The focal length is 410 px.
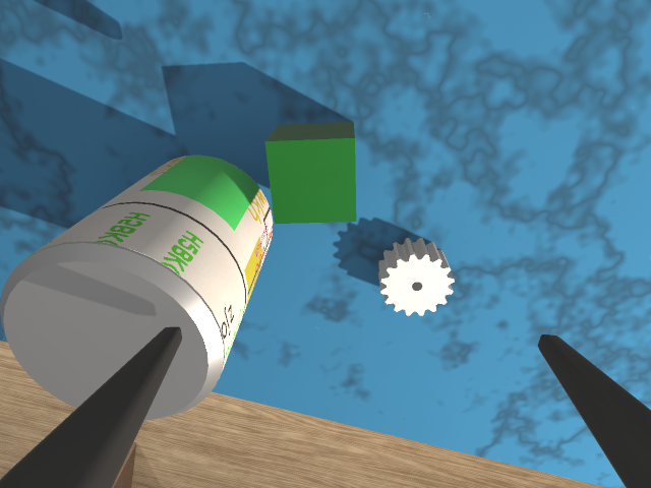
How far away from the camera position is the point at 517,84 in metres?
0.19

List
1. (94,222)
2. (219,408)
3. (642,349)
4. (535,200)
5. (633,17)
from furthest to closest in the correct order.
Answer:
(219,408) > (642,349) > (535,200) > (633,17) > (94,222)

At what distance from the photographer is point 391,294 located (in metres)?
0.23

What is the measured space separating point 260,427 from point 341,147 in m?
1.73

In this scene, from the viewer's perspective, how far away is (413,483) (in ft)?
5.92

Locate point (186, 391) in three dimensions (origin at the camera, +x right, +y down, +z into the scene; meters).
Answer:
(-0.047, 0.051, 0.140)

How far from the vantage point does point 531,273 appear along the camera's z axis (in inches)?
9.37

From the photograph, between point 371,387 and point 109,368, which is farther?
point 371,387

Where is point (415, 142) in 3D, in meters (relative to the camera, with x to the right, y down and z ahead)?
(0.046, -0.051, 0.207)

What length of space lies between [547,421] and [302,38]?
29.6 centimetres

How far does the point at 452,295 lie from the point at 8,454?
2.38 metres

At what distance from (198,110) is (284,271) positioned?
10.1 centimetres

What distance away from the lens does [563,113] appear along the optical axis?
198mm

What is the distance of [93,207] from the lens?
232mm

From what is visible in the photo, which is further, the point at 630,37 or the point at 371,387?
the point at 371,387

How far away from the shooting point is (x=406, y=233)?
23.0cm

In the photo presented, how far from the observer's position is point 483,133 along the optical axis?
204 millimetres
